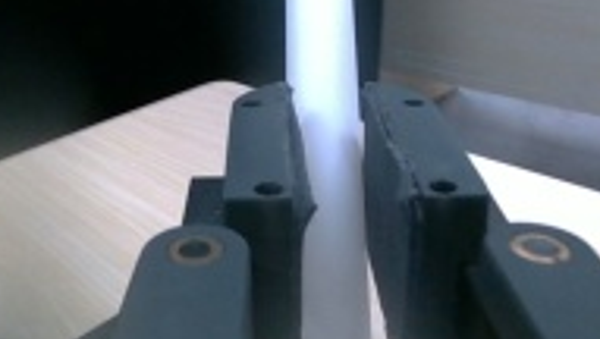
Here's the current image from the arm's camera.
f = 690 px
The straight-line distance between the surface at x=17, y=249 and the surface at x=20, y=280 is 4.3 cm.
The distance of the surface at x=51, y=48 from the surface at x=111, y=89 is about 14.9 cm.
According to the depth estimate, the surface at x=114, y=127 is 67.1 cm from the camera.
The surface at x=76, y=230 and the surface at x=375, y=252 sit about 44.3 cm from each other.
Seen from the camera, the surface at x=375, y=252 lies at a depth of 9.6 cm.
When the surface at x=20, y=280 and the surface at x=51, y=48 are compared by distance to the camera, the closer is the surface at x=20, y=280.
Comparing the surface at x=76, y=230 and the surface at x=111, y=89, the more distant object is the surface at x=111, y=89.
